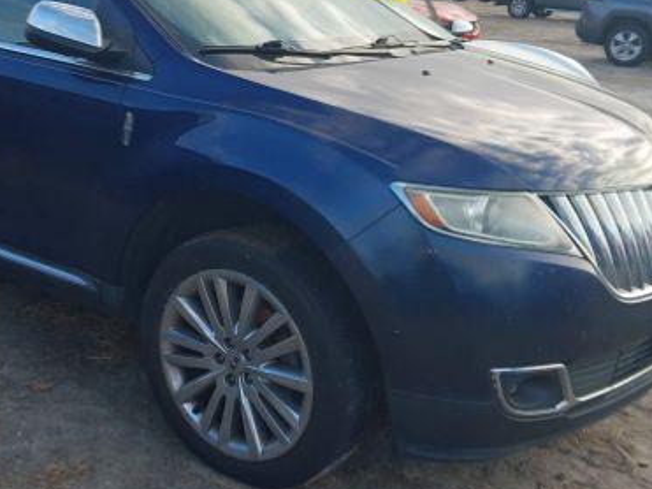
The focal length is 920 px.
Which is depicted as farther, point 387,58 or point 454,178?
point 387,58

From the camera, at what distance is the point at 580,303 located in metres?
2.58

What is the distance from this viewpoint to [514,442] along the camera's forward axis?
2.66 metres

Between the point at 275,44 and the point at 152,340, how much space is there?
3.59 ft

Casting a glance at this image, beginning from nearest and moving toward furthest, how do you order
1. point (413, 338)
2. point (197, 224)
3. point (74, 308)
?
1. point (413, 338)
2. point (197, 224)
3. point (74, 308)

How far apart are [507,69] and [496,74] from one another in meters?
0.18

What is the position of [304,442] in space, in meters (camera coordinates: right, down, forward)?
(-0.06, 0.57, 2.72)

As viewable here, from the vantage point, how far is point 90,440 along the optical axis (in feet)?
10.1

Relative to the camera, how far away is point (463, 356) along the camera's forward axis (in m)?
2.52

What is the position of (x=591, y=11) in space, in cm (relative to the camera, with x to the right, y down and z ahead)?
(437, -386, 1544)

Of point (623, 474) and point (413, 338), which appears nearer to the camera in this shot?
point (413, 338)

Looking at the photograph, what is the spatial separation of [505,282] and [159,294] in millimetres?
1109

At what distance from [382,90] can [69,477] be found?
5.16 ft

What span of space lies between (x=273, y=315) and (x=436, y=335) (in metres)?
0.50

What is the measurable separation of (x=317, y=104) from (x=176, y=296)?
757 millimetres

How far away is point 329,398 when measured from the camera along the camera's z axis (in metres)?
2.64

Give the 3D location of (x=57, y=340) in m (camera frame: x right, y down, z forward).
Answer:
(-1.12, 0.40, 3.78)

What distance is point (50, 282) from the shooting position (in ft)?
10.8

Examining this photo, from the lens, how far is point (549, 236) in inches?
101

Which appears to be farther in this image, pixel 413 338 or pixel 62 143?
pixel 62 143

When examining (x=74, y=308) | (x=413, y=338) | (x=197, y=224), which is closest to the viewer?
(x=413, y=338)

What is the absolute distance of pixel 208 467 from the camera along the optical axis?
298 cm

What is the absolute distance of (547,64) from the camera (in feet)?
14.5
